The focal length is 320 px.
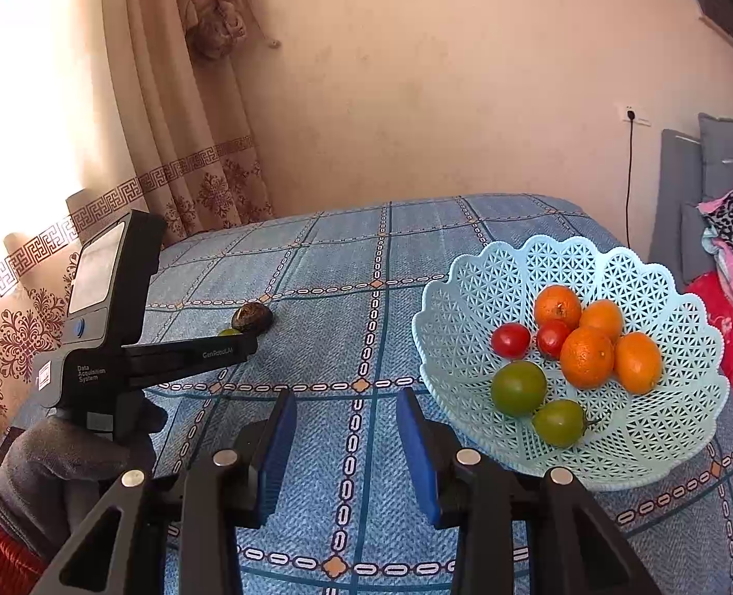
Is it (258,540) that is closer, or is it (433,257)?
(258,540)

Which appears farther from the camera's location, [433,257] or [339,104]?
[339,104]

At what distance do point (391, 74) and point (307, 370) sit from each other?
41.87 inches

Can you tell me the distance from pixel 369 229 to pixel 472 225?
145 mm

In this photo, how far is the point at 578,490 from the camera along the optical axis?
5.6 centimetres

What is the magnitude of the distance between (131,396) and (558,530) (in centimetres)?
17.9

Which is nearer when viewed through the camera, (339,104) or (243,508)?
(243,508)

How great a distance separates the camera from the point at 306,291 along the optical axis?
0.337m

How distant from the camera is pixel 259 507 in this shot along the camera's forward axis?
61 millimetres

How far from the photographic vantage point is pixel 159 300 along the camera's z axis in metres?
0.374

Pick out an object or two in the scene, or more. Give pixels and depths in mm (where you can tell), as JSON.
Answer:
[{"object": "green fruit", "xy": [230, 331]}, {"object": "pale blue lattice basket", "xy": [473, 290], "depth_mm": 235}]

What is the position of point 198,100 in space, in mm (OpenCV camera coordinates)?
(-454, -562, 671)

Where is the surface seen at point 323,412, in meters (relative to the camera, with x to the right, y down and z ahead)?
(-0.029, 0.079, 0.208)

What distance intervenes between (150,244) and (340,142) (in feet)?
3.463

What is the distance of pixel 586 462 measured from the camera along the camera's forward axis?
0.121 m

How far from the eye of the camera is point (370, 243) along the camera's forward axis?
1.340 feet

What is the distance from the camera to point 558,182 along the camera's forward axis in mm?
1016

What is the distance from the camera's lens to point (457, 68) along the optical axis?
855mm
